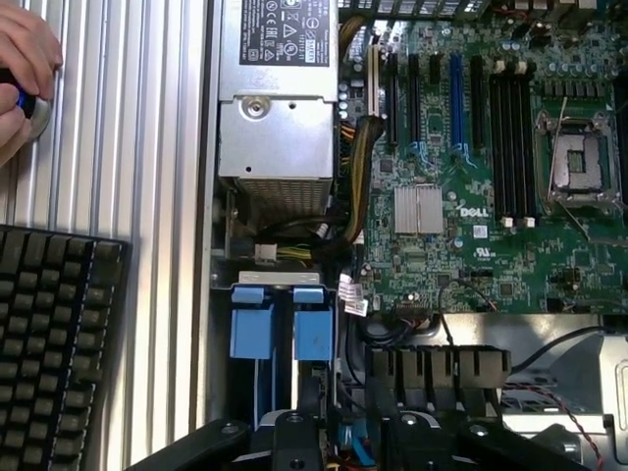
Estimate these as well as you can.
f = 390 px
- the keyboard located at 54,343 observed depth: 0.322m
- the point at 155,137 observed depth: 0.381m
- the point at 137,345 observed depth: 0.360m
